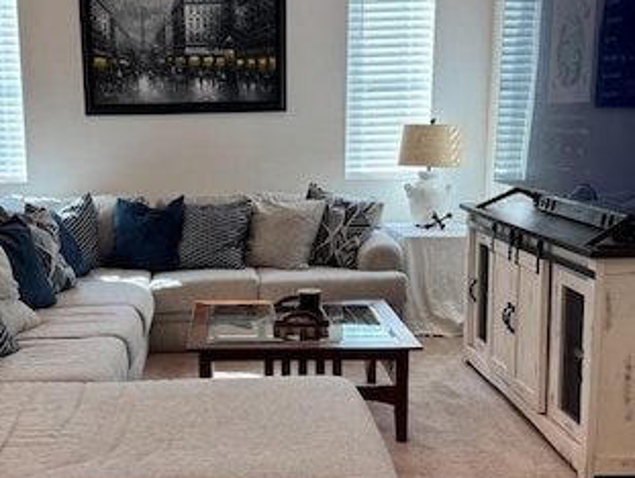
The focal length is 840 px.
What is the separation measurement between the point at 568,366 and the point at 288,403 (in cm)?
132

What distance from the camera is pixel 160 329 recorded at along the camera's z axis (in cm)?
452

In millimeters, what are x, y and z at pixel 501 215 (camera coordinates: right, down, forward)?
(816, -102, 3927)

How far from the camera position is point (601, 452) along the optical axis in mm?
3029

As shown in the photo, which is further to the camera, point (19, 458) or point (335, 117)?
point (335, 117)

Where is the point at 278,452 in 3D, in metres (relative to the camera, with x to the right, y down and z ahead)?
(-0.10, 0.53, 2.06)

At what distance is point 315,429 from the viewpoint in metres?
2.23

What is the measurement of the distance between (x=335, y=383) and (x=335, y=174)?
3.01m

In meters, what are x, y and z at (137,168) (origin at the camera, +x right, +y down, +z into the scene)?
(-1.17, -0.46, 5.37)

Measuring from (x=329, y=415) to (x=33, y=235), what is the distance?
82.6 inches

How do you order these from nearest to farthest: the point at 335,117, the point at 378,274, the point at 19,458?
the point at 19,458 → the point at 378,274 → the point at 335,117

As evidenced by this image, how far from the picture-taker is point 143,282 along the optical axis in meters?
4.45

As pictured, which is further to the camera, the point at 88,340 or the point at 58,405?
the point at 88,340

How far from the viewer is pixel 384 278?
182 inches

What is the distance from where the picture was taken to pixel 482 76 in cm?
557

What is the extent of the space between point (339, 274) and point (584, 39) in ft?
5.87

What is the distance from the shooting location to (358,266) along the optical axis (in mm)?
4760

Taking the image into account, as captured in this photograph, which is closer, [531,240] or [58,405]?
[58,405]

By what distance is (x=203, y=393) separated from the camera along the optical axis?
8.20 ft

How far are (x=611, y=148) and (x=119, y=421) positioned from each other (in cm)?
206

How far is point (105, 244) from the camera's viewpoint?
490cm

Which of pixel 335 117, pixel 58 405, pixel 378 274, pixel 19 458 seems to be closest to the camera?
pixel 19 458

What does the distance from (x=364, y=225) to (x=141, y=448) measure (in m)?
2.97
